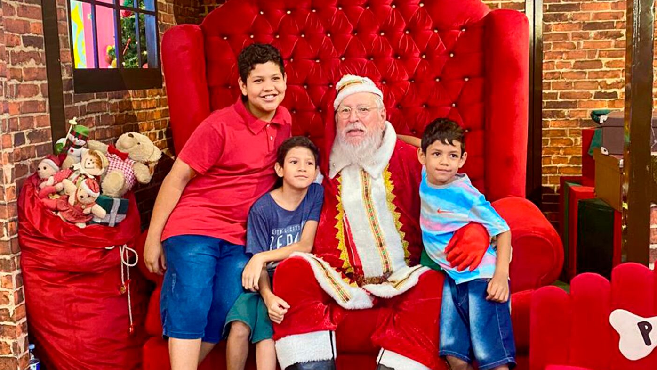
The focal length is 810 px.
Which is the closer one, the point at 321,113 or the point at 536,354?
the point at 536,354

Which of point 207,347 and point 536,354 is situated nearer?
point 536,354

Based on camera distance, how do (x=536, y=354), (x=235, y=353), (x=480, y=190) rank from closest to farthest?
(x=536, y=354)
(x=235, y=353)
(x=480, y=190)

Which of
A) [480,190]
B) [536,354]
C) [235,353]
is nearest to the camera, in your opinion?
[536,354]

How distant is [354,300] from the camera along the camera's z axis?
298 centimetres

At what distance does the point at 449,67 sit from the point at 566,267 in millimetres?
1957

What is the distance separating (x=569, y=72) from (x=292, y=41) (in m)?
2.71

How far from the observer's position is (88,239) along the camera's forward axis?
3390 millimetres

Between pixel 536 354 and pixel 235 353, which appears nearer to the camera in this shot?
pixel 536 354

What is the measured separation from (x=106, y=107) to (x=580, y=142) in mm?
3430

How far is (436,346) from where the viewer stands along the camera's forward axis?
9.32 feet

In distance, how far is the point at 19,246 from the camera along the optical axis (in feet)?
11.0

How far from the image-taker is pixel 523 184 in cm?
368

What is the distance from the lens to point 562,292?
2.48 m

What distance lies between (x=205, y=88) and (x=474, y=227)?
1.71m

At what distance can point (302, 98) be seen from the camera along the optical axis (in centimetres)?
400

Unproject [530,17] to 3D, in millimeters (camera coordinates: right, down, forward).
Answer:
(1328, -1097, 5336)

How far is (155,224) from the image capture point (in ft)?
10.6

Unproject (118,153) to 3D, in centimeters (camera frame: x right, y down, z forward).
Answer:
(-96, -14, 374)

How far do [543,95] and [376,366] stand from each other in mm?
3575

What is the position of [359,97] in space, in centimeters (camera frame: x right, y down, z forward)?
(13, -35, 328)

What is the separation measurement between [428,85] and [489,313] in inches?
56.7

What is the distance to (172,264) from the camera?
3112mm
